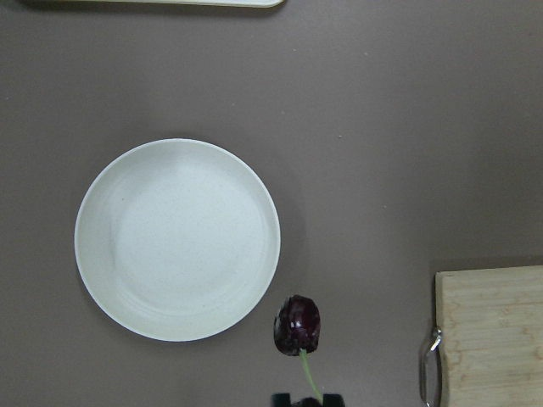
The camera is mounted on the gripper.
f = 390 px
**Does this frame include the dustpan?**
no

**Give me the depth of the dark red cherry. (Unit: cm) Tell me briefly.**
Roughly 18.4 cm from the viewpoint.

